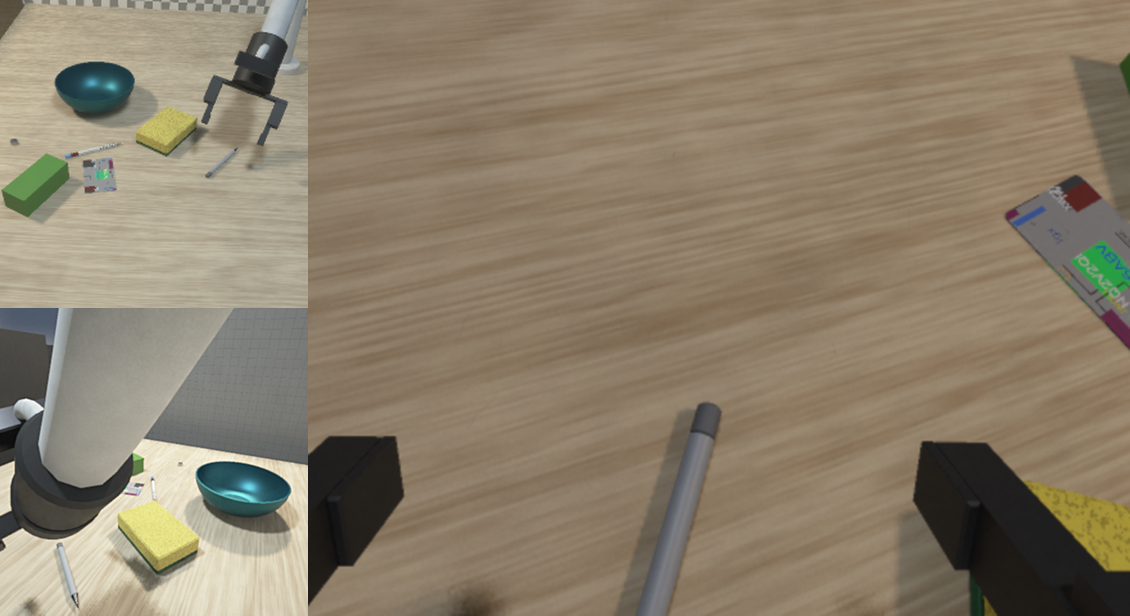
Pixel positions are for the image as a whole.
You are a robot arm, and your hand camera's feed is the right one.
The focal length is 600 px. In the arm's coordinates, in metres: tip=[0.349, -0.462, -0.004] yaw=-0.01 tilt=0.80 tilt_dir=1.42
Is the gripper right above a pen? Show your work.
Pen: at (667, 555)
Spot straight below the gripper: (628, 531)
Offset right in the picture ≈ 0.010 m
Offset up in the picture ≈ -0.008 m
Picture right, in the arm's axes = (cos(yaw), sin(yaw)) = (cos(-0.01), sin(-0.01)) = (1.000, -0.010)
Picture up, in the arm's axes = (-sin(yaw), cos(yaw)) = (0.010, 1.000)
Move = offset right × picture right + offset up × picture up = 0.010 × (1.000, -0.010) + (-0.008) × (0.010, 1.000) = (0.010, -0.008) m
Goal = tip + move = (0.349, -0.462) + (0.010, -0.008) = (0.359, -0.470) m
Length of the move = √(0.010² + (-0.008)²) = 0.013 m
Lined up (within 0.02 m)? 0.013 < 0.02, so yes
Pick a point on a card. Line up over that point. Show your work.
Card: at (1117, 273)
Spot straight below the gripper: (628, 531)
Offset right in the picture ≈ 0.200 m
Offset up in the picture ≈ 0.106 m
Picture right, in the arm's axes = (cos(yaw), sin(yaw)) = (cos(-0.01), sin(-0.01)) = (1.000, -0.010)
Picture up, in the arm's axes = (-sin(yaw), cos(yaw)) = (0.010, 1.000)
Move = offset right × picture right + offset up × picture up = 0.200 × (1.000, -0.010) + 0.106 × (0.010, 1.000) = (0.201, 0.104) m
Goal = tip + move = (0.349, -0.462) + (0.201, 0.104) = (0.550, -0.358) m
Length of the move = √(0.201² + 0.104²) = 0.226 m
Lined up already (within 0.02 m)? 0.226 ≥ 0.02, so no
